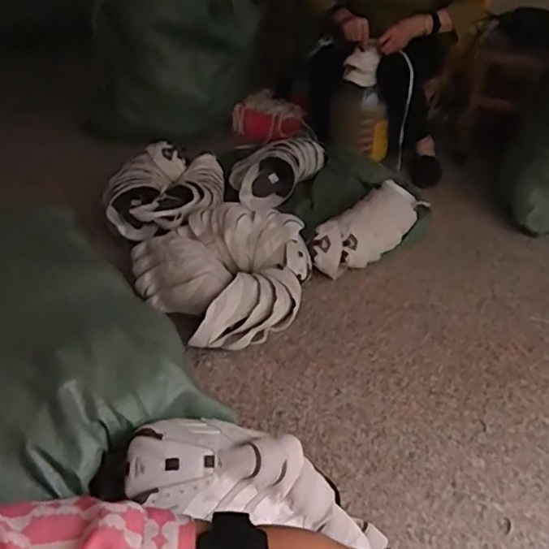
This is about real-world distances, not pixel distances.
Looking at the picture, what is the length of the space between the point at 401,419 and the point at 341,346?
0.718 feet

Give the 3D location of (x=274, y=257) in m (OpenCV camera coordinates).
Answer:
(-0.001, -0.040, 1.312)

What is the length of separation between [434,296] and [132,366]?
2.777ft

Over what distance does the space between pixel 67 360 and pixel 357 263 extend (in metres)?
0.852

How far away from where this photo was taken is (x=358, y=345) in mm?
1255

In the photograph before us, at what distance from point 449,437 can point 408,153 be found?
43.09 inches

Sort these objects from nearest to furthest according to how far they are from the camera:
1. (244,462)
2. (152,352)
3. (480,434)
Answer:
(244,462)
(152,352)
(480,434)

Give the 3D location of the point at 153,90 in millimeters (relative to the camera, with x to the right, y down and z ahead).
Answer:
(-364, -555, 1746)

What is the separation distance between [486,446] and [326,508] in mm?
384

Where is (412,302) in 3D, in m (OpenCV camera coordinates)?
(0.331, 0.067, 1.383)

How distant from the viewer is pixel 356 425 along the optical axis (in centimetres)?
108.1

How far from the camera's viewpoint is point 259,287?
1201mm

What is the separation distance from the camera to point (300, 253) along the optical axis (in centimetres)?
134.8

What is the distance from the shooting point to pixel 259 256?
1346 millimetres

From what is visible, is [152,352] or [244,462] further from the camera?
[152,352]

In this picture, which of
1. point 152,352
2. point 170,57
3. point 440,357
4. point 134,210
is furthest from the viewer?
point 170,57

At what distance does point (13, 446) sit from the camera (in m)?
0.699

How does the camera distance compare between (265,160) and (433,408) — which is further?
(265,160)

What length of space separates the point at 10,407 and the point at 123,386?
0.141 meters

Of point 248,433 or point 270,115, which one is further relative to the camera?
point 270,115

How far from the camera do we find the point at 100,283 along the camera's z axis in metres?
1.014

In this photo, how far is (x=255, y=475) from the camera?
0.736 meters

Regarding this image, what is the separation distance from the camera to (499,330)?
1319 mm
